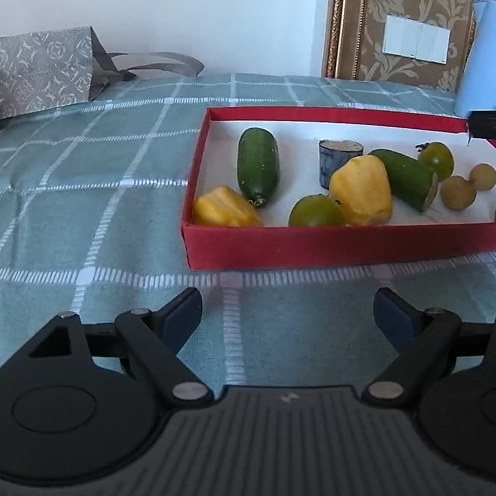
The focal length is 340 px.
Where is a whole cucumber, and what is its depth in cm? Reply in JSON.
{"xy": [258, 166], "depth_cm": 23.8}
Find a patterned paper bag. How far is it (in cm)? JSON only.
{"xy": [25, 72], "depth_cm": 35.8}
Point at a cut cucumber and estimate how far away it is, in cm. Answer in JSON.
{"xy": [409, 177], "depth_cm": 24.9}
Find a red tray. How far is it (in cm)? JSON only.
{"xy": [373, 244], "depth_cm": 18.9}
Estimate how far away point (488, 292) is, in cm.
19.0
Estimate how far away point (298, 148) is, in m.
0.322
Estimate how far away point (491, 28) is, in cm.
41.2
